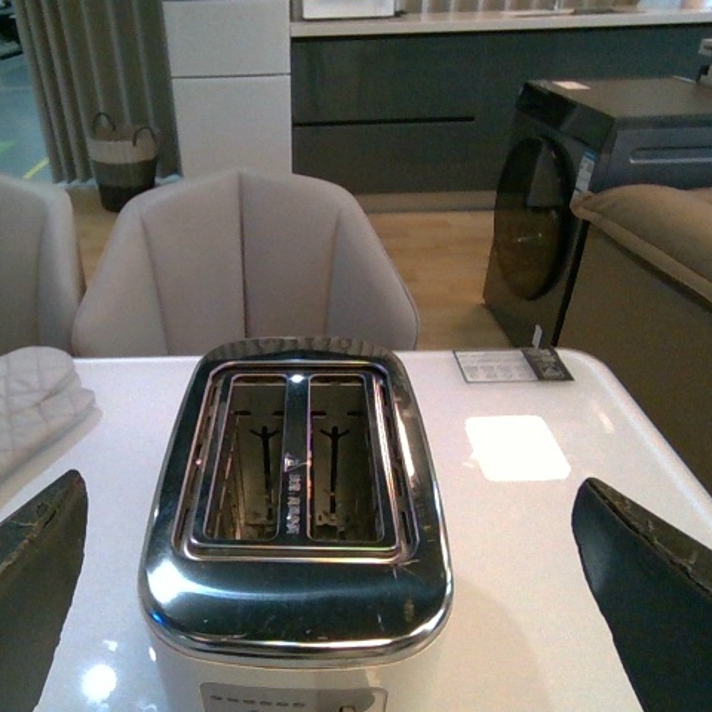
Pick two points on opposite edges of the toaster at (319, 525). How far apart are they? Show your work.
Physical size: about 15.2 cm
Edges: (147, 525), (444, 525)
Size in pixels = 444 - 147 = 297 px
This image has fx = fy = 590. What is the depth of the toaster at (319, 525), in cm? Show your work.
Distance from the camera = focal length * physical size / size in pixels = 590 * 15.2 / 297 = 30.2 cm
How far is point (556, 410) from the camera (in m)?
0.685
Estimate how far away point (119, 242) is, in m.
0.861
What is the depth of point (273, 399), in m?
0.421
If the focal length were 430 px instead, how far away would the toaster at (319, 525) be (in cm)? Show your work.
Distance from the camera = focal length * physical size / size in pixels = 430 * 15.2 / 297 = 22.0 cm
